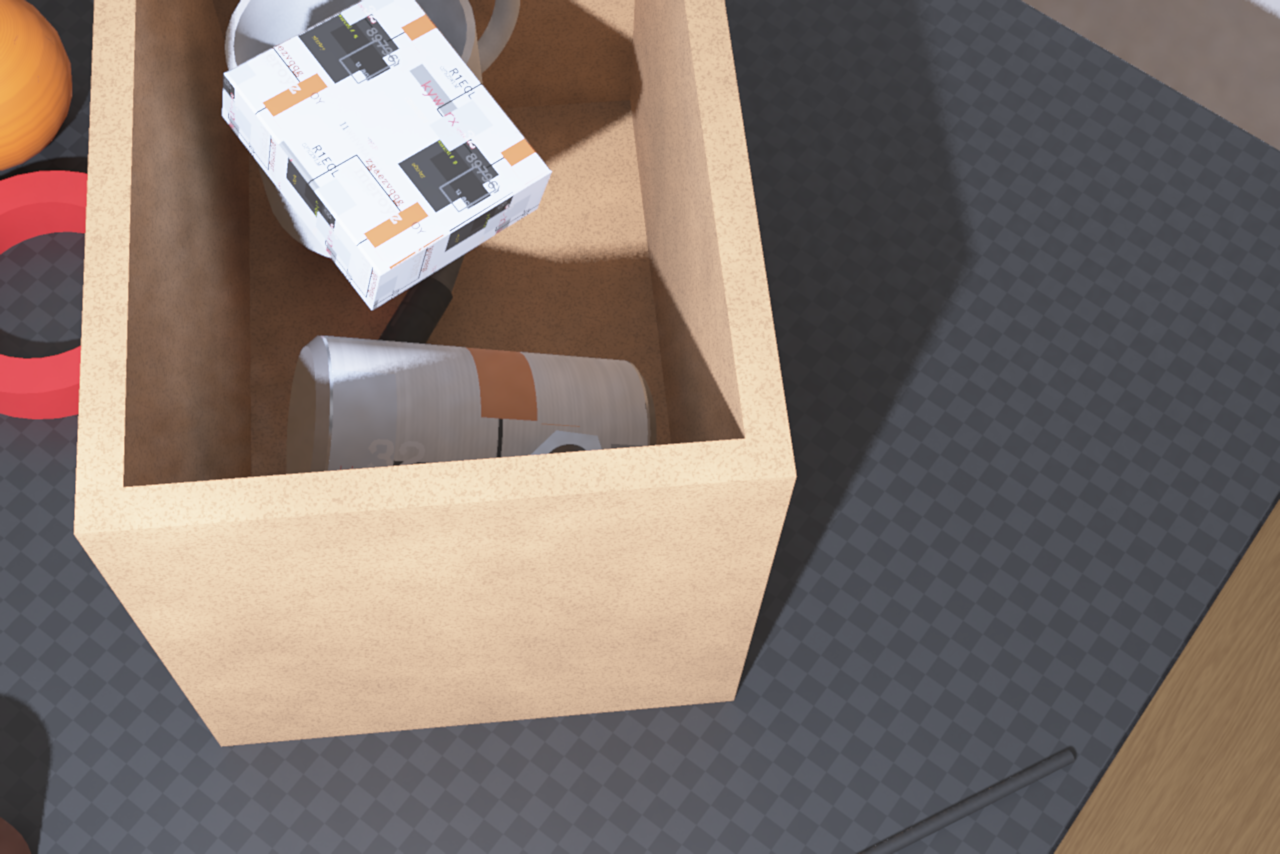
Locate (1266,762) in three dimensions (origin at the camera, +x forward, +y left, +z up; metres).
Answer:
(1.610, -0.574, -0.307)

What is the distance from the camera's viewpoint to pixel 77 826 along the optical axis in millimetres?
665

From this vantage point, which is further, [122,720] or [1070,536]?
[1070,536]

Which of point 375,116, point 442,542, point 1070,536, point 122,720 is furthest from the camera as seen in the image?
point 1070,536

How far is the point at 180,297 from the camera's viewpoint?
597 millimetres

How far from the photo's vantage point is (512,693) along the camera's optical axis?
2.152 feet

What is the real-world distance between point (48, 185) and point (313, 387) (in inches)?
9.32

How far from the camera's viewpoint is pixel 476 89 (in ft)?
1.97

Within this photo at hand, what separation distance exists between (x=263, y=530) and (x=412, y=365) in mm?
125

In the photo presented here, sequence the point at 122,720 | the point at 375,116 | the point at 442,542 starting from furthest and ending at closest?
the point at 122,720 → the point at 375,116 → the point at 442,542

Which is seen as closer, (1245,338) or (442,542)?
(442,542)

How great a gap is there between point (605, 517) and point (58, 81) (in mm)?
386

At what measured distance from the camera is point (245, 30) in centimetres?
65.7

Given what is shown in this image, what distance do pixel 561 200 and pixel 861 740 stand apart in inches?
10.77

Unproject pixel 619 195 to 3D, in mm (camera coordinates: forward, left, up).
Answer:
(790, 9, 104)

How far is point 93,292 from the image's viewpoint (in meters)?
0.51

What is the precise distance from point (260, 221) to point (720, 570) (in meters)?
0.32

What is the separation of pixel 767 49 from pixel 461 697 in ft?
1.16

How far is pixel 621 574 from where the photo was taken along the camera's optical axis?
21.78 inches

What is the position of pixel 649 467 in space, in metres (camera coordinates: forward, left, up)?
(0.495, -0.003, -0.011)

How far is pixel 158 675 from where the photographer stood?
691 mm

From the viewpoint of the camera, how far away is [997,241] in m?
0.79
